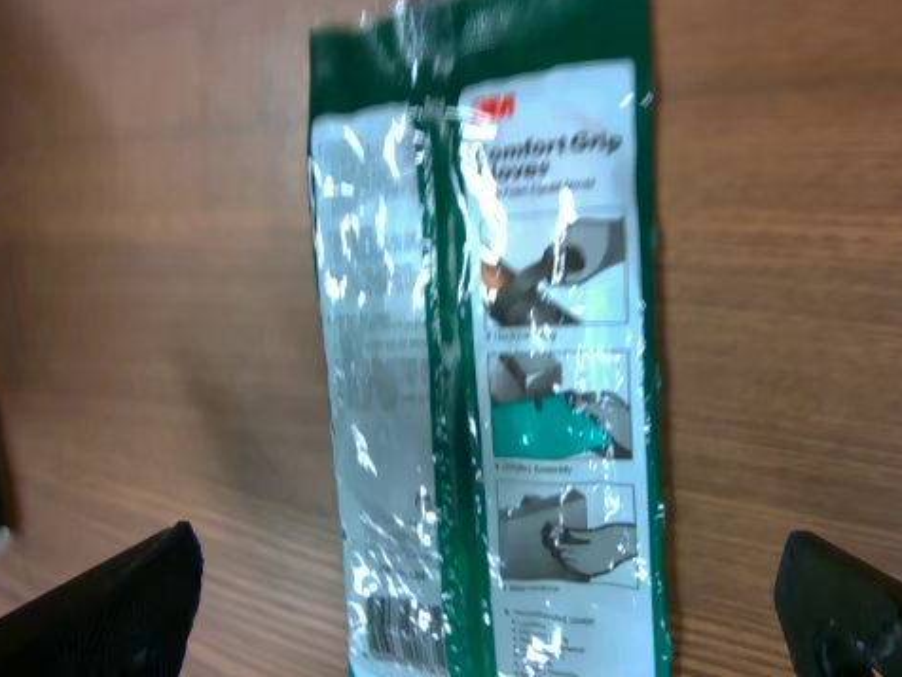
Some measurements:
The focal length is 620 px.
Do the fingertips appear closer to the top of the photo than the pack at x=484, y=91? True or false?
False.
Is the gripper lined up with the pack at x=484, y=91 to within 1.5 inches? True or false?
False.
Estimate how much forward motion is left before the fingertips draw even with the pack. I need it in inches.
Approximately 6.6 inches.
